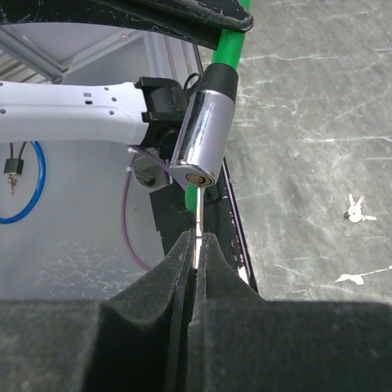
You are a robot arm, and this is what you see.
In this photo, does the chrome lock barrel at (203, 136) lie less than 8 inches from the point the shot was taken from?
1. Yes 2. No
1
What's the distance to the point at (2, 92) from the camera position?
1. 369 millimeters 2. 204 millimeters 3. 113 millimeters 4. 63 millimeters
1
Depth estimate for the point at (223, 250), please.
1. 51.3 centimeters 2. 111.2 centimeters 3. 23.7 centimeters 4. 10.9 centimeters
1
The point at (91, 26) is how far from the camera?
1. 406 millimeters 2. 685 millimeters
2
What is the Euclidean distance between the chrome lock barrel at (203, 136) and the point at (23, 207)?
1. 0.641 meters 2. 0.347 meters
1
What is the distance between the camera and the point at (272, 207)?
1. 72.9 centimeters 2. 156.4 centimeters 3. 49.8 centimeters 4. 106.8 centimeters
3
